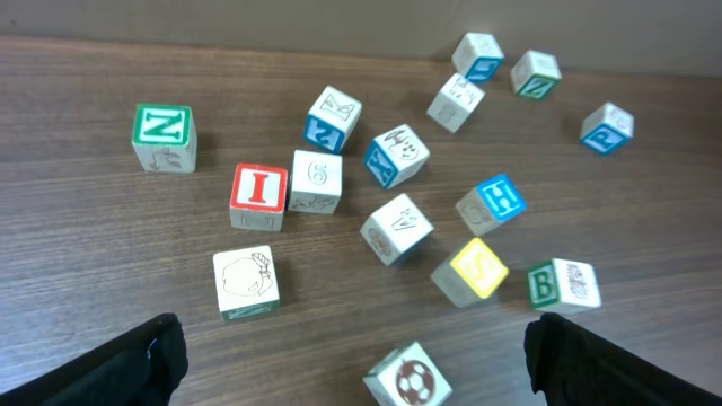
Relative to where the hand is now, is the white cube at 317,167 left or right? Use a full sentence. Relative to my fingers, the white cube at 317,167 is on my left.
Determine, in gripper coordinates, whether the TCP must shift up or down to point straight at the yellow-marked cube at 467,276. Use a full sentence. In the gripper's own frame, pointing straight at the yellow-marked cube at 467,276 requires the gripper to move down.
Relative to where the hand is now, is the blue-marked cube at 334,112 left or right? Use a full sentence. Relative to my fingers, the blue-marked cube at 334,112 is on my left.
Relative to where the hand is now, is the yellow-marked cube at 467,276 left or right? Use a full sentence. Relative to my fingers, the yellow-marked cube at 467,276 is on my right.
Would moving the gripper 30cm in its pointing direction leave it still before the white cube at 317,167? no
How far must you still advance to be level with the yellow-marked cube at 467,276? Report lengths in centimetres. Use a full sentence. The remaining forward travel before the fingers are even with the yellow-marked cube at 467,276 is 10.9cm.
